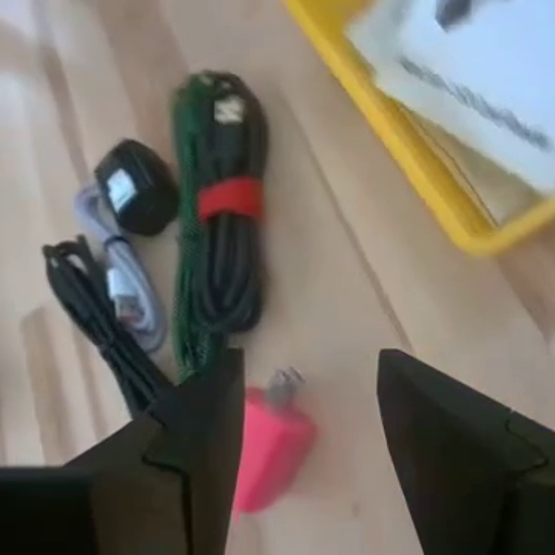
Project the fingertip-to-pink plug at pixel (272, 444) vector onto the approach axis: how long is it (cm)? Reply in plain English.
The forward distance from the fingertips along the gripper's pointing direction to the pink plug at pixel (272, 444) is 6.2 centimetres.
Shift needed to aim at the pink plug at pixel (272, 444), excluding any forward motion (cm)? Reply in plain English.
The alignment correction needed for the pink plug at pixel (272, 444) in the end effector's frame is 0.8 centimetres to the left and 7.0 centimetres down.
